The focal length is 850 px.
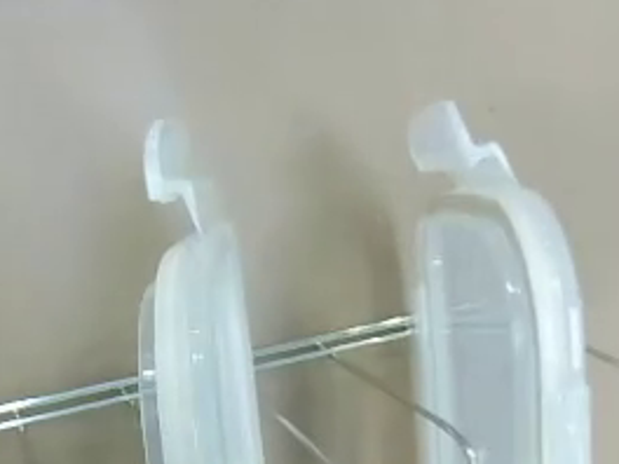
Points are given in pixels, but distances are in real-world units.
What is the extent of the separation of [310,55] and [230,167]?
51mm

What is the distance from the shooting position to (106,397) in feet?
0.903

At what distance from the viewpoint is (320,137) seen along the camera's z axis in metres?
0.305

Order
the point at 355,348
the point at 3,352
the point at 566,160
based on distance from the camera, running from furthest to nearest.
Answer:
the point at 566,160 → the point at 355,348 → the point at 3,352

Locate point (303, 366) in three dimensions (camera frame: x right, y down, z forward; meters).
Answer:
(-0.002, 0.048, 0.305)

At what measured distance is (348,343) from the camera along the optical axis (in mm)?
312

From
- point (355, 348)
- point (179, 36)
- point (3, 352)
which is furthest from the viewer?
point (355, 348)

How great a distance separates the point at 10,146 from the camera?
26.1cm

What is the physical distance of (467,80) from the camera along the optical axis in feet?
1.087

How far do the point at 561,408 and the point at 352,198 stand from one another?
119 millimetres

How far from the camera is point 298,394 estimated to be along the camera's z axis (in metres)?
0.305

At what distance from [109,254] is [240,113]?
66 mm

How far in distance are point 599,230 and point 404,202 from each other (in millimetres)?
102

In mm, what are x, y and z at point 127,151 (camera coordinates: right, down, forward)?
(-59, -27, 277)

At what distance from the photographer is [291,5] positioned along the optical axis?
300 millimetres

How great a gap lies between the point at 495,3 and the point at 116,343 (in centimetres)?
20.2

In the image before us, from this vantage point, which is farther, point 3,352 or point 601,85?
point 601,85

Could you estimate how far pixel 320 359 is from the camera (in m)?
0.308

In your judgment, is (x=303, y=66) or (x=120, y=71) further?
(x=303, y=66)

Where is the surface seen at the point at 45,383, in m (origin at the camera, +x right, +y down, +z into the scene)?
(-0.086, 0.049, 0.267)

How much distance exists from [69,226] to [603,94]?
23.7 centimetres

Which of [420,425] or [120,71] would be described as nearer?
[120,71]

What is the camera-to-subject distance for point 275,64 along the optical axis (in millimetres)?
298
